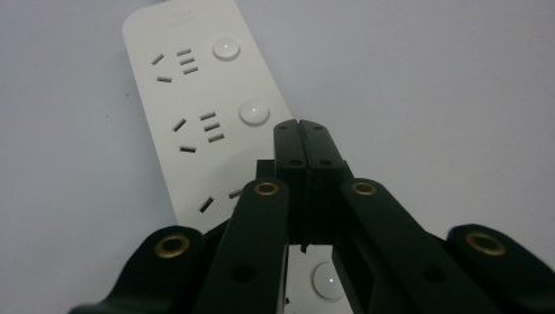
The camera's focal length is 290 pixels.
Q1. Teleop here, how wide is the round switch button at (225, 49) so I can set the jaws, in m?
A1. 0.014 meters

